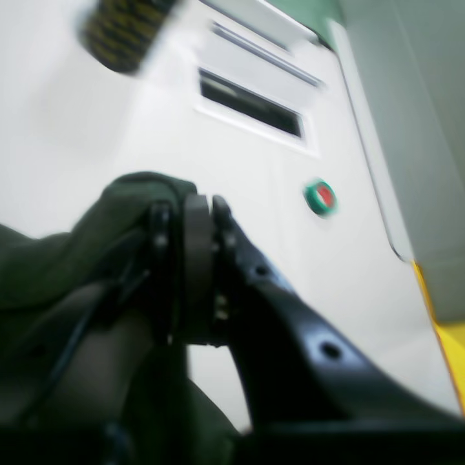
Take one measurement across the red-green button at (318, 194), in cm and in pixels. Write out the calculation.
Actual size ~ 5.1 cm
Endpoints: (312, 183), (329, 213)
Apparent size = sqrt((329 - 312)**2 + (213 - 183)**2) = 34 px
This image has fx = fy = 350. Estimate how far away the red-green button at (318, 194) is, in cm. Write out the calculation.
Depth = focal length * actual size / apparent size = 350 * 5.1 / 34 = 52.5 cm
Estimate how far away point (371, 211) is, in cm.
59.9
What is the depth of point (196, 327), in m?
0.104
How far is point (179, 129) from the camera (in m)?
0.424
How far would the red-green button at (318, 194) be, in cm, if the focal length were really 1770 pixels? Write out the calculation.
Depth = focal length * actual size / apparent size = 1770 * 5.1 / 34 = 265.5 cm
